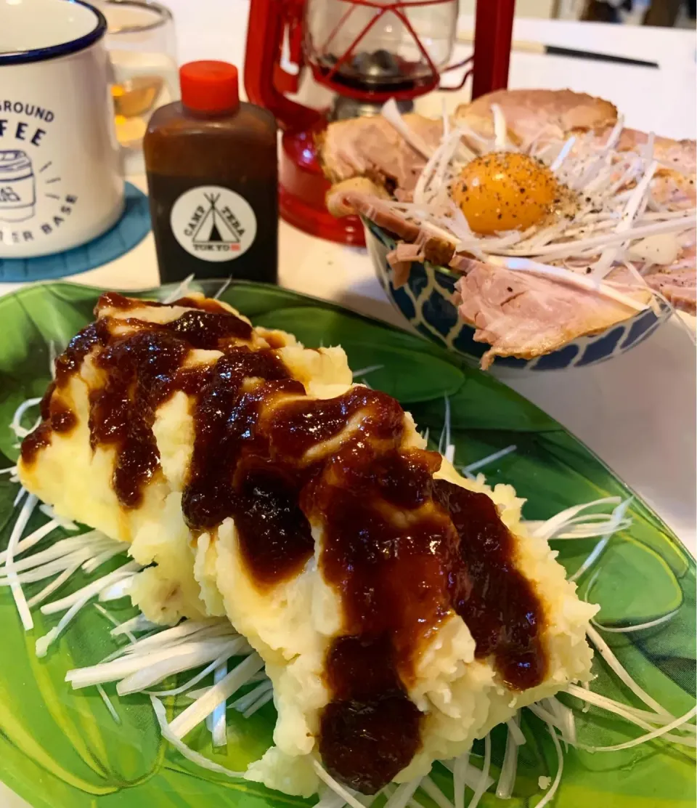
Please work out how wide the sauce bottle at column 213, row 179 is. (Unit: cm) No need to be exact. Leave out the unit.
5
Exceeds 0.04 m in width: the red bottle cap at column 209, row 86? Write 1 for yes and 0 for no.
0
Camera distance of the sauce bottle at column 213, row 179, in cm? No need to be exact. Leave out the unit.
47
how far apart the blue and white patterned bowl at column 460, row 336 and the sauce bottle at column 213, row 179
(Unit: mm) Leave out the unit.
124
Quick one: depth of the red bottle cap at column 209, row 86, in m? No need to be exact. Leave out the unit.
0.46
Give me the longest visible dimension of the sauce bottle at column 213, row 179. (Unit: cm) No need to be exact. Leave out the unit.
9
